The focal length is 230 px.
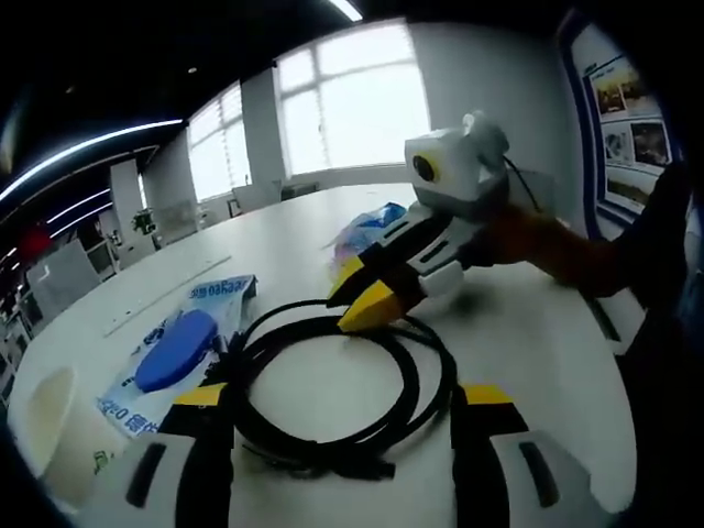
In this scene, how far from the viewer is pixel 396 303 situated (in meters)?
0.162

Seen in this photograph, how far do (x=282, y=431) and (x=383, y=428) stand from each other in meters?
0.056

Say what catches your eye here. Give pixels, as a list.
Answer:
- blue-and-clear plastic bag (369, 226)
- paper cup (50, 429)
- white table (550, 341)
- coiled black cable (330, 380)

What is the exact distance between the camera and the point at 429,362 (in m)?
0.146

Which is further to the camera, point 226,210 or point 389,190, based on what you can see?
point 226,210

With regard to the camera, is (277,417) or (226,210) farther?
(226,210)

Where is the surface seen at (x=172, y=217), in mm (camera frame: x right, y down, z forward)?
(-1881, -667, 1884)

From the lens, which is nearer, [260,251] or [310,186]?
[260,251]

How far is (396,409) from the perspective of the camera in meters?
0.112

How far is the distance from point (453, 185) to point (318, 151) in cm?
271.2

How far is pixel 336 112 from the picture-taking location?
2093 mm

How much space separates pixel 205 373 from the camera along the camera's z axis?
13.2 cm

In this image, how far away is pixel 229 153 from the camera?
2934 mm

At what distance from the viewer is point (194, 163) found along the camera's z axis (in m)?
3.382

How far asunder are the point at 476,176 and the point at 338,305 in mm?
151

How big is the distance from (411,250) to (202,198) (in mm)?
4745

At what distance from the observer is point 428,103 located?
1632mm

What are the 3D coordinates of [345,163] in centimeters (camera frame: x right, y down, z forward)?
(-3.7, -128.4, 234.2)
